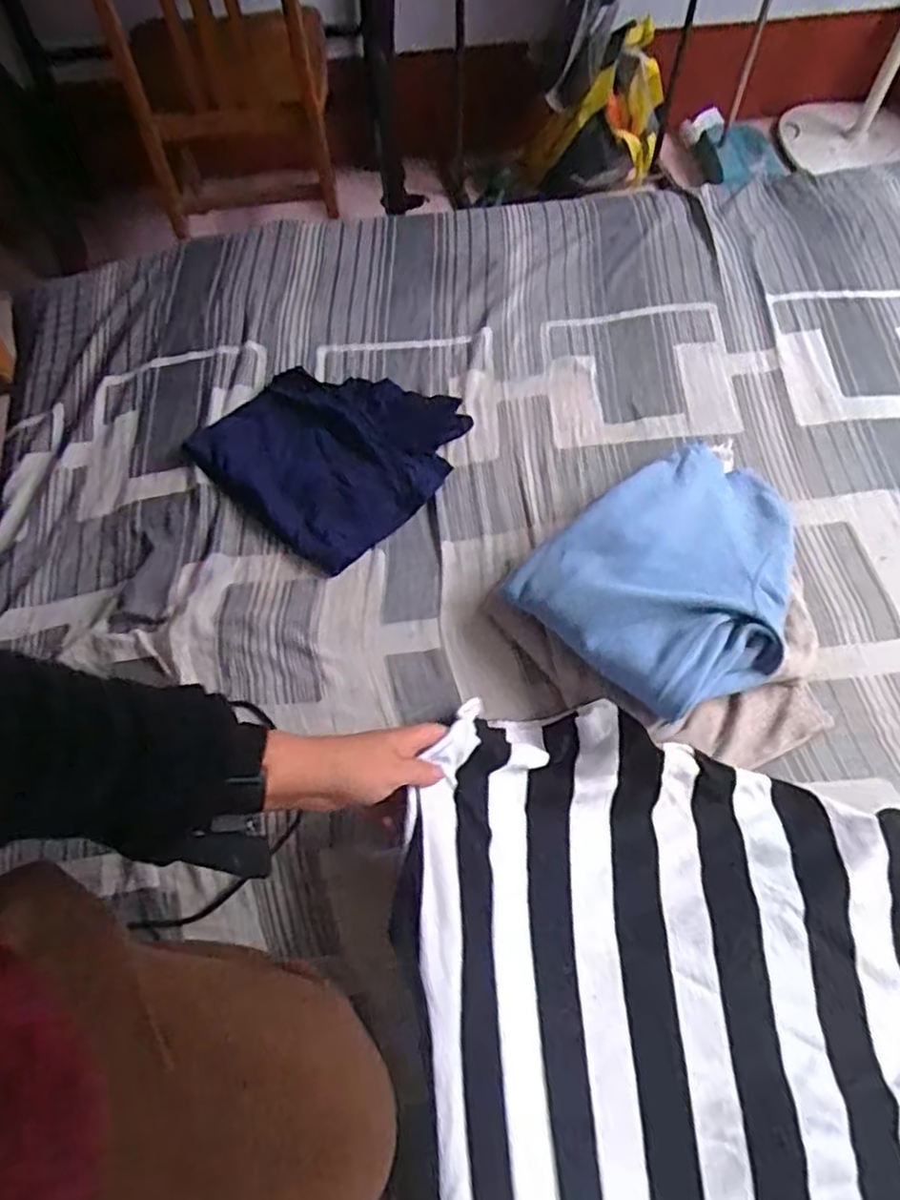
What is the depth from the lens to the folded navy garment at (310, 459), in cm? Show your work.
Opposite edges: (298, 559), (460, 399)
Physical size parallel to the image plane: about 26.1 cm
Size in the image = sqrt((460 - 298)^2 + (559 - 399)^2) = 228 px
Focal length: about 720 px
Depth = focal length * physical size / size in the image = 720 * 26.1 / 228 = 82.4 cm
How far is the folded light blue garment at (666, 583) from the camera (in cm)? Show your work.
Opposite edges: (583, 511), (779, 671)
Physical size parallel to the image plane: about 25.3 cm
Size in the image = sqrt((779 - 583)^2 + (671 - 511)^2) = 253 px
Depth = focal length * physical size / size in the image = 720 * 25.3 / 253 = 72.0 cm
